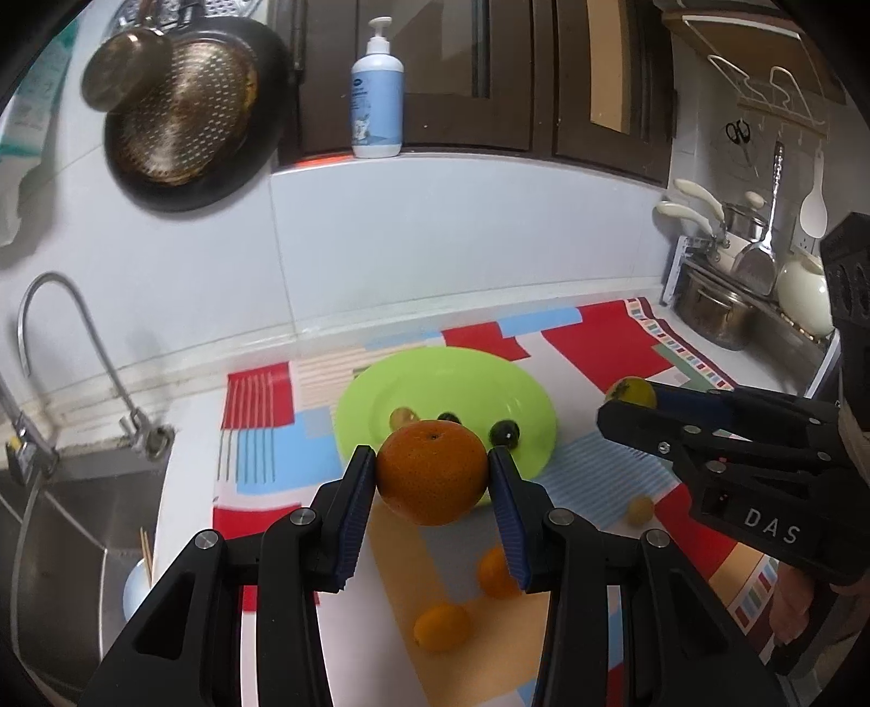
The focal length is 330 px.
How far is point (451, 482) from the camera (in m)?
0.101
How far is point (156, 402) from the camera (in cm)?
34.7
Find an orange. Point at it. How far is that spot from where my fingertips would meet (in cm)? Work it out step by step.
Where the fingertips would meet: pixel (430, 455), depth ~ 13.1 cm
Orange: pixel (433, 470), depth ~ 10.1 cm
Forward = object depth - fingertip depth = 10.1 - 13.1 = -3.0 cm
Right of the fingertips ~ 0.1 cm
Down from the fingertips ~ -0.3 cm
Total distance = sqrt(forward**2 + right**2 + down**2) = sqrt((-3.0)**2 + 0.1**2 + (-0.3)**2) = 3.0 cm
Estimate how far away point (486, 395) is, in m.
0.362
